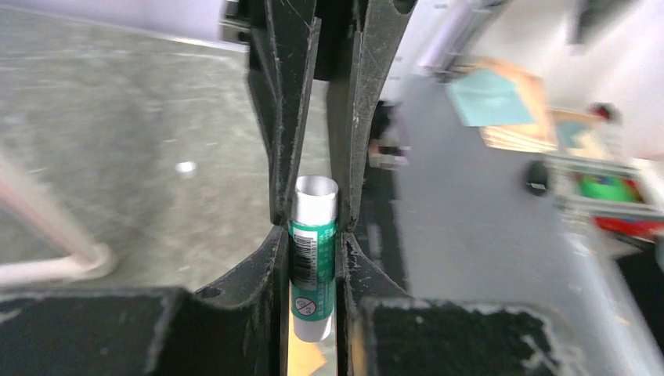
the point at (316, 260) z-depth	9.9 centimeters
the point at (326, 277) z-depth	8.7 centimeters
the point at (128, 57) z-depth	64.3 centimeters
